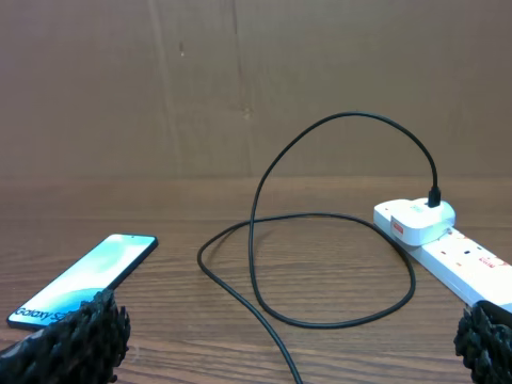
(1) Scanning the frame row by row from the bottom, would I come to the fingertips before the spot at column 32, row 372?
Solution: No.
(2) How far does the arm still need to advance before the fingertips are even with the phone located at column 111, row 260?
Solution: Around 273 millimeters forward.
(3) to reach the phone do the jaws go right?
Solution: no
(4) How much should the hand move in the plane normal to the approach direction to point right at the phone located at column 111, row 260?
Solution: Shift 234 millimeters left and 181 millimeters down.
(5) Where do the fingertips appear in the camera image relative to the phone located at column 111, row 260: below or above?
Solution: In the camera image, the fingertips are below the phone located at column 111, row 260.
